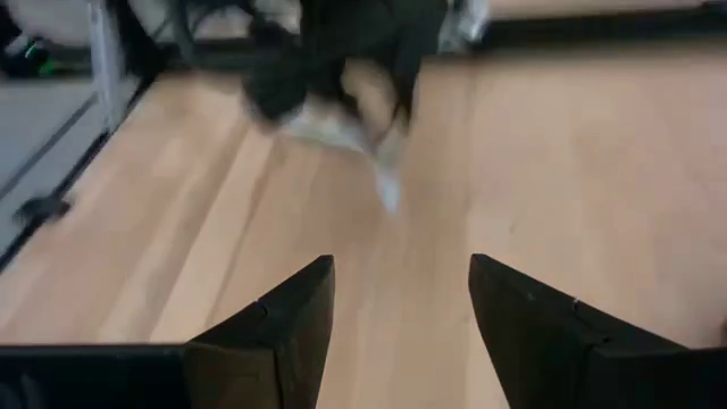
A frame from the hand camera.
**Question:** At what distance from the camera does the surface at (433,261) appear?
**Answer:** 10.3 inches.

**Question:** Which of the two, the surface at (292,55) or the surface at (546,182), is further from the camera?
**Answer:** The surface at (546,182).

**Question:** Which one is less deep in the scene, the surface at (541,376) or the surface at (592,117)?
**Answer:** The surface at (541,376).

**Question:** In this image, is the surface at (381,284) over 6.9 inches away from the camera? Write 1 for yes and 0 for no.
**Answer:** 1

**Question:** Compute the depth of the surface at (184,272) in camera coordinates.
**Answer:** 11.6 inches.

